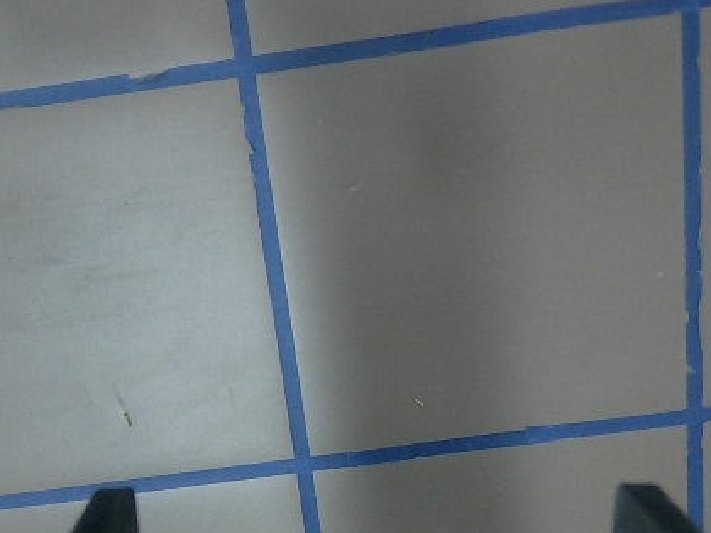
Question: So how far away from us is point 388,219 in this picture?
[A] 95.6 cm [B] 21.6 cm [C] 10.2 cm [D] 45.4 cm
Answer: D

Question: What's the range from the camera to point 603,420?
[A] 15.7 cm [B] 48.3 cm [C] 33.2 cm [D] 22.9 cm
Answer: B

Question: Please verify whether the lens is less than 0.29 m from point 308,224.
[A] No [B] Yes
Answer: A

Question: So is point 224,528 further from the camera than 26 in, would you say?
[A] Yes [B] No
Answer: B

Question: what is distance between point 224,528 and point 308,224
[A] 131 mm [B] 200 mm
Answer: B

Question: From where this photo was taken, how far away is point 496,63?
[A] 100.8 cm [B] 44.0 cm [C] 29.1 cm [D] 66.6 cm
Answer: B

